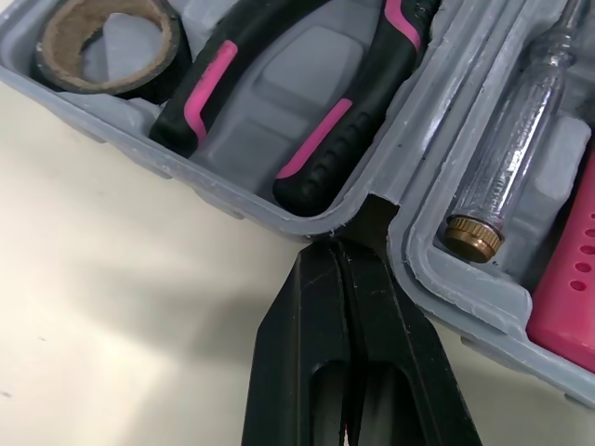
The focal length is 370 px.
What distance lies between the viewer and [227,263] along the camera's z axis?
10.1 centimetres

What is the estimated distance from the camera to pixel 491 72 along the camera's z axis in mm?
93

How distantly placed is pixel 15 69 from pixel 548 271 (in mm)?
149

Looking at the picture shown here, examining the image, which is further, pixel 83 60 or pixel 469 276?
pixel 83 60

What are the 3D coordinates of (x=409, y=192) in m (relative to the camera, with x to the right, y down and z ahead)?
(0.025, -0.006, 0.081)

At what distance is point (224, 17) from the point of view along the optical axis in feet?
0.363

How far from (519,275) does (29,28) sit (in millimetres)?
154

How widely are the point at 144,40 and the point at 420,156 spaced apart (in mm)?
89

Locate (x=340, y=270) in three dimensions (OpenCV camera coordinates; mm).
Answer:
(9, 10, 78)

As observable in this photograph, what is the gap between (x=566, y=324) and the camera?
0.072 meters

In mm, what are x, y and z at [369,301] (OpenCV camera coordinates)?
(13, 15, 68)

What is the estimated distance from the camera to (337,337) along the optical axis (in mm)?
59

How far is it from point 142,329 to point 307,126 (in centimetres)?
7.1

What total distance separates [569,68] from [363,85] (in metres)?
0.059

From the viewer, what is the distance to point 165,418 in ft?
0.298

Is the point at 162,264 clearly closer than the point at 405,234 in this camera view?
No

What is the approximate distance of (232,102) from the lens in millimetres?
106

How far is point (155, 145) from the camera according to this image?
89 millimetres

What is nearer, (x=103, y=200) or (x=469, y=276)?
(x=469, y=276)

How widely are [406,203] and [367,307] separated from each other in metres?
0.026

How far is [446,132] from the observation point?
0.285ft
